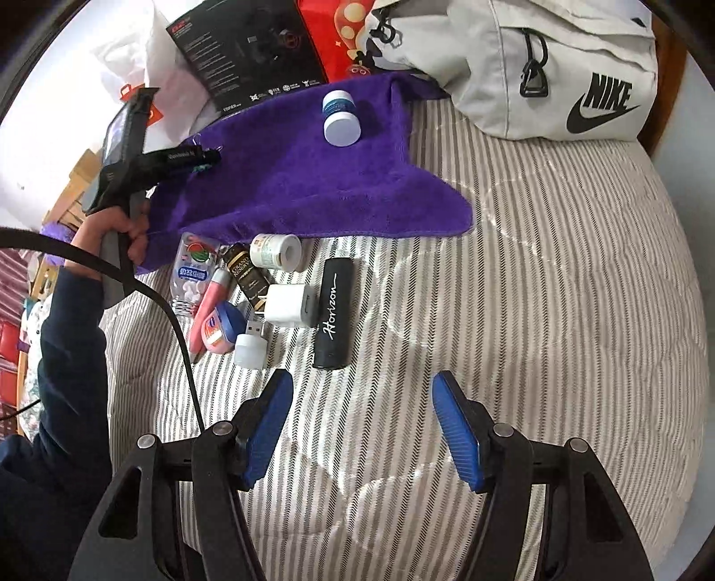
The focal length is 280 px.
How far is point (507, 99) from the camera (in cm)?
16.4
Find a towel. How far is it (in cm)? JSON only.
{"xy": [279, 178], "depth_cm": 25.2}
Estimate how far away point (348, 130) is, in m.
0.23
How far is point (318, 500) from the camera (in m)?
0.15
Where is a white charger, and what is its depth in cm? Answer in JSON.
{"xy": [291, 305], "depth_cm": 17.6}
